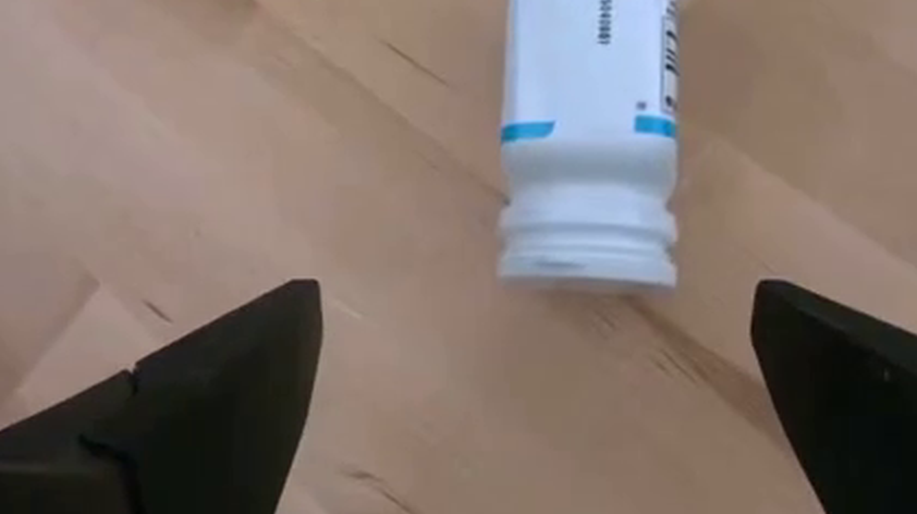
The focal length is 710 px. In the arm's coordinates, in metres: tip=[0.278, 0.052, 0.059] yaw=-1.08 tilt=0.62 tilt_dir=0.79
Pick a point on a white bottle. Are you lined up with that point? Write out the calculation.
White bottle: pixel (587, 225)
Where the gripper would land if lowered straight down: (578, 324)
Error right in the picture ≈ 0.006 m
Error up in the picture ≈ 0.017 m
Picture right, in the arm's axes = (cos(yaw), sin(yaw)) = (cos(-1.08), sin(-1.08)) = (0.471, -0.882)
Picture up, in the arm's axes = (-sin(yaw), cos(yaw)) = (0.882, 0.471)
Move = error right × picture right + error up × picture up = 0.006 × (0.471, -0.882) + 0.017 × (0.882, 0.471) = (0.018, 0.003) m
Goal = tip + move = (0.278, 0.052) + (0.018, 0.003) = (0.296, 0.055) m
Length of the move = √(0.018² + 0.003²) = 0.018 m
Lined up (within 0.02 m)? 0.018 < 0.02, so yes
